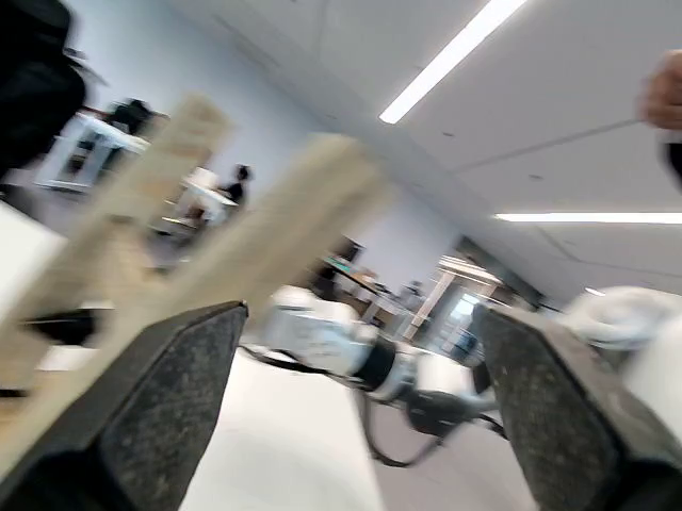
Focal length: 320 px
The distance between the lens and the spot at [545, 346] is 6.5 cm.
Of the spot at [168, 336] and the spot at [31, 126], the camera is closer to the spot at [168, 336].
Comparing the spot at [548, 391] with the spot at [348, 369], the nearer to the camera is the spot at [548, 391].
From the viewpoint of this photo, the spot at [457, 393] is 31.6 cm away.
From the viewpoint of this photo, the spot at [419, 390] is 32.3 cm away.
